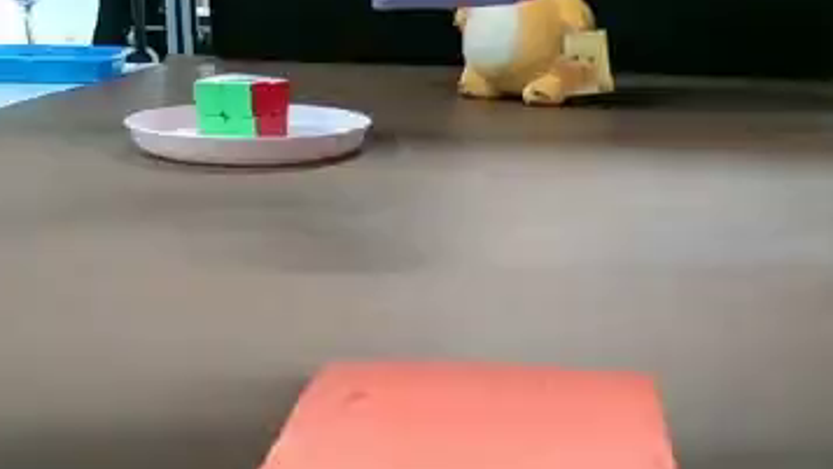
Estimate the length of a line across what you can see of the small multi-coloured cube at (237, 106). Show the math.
Physical span ≈ 6.6 cm
Opposite edges: (197, 106), (288, 106)
Apparent span = 288 - 197 = 91 px
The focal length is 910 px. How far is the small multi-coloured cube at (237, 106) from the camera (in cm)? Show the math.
Depth = focal length · physical span / apparent span = 910 · 6.6 / 91 = 66.0 cm
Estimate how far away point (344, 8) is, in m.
1.48
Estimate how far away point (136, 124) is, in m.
0.67
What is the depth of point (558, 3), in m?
1.04
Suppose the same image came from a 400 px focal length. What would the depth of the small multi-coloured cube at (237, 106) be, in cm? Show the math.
Depth = focal length · physical span / apparent span = 400 · 6.6 / 91 = 29.0 cm
